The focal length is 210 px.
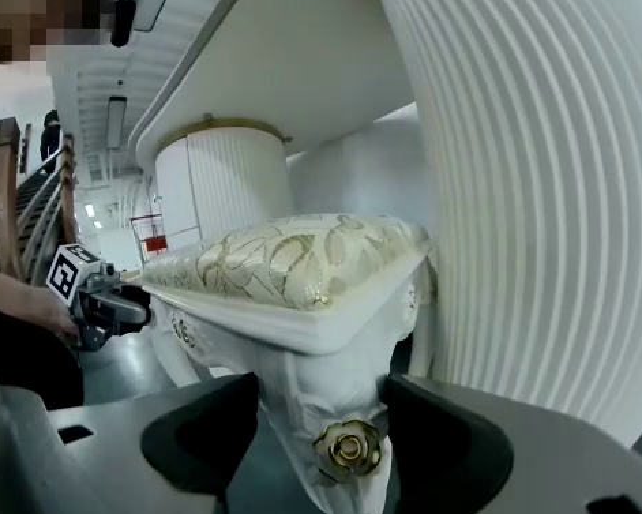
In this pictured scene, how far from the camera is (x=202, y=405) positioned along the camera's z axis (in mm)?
48

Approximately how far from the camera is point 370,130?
1.551 ft

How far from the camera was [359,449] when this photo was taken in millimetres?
56

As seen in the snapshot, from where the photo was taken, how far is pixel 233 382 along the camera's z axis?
6.7cm

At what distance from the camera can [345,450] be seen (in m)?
0.057

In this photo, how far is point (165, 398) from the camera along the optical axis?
0.149 feet
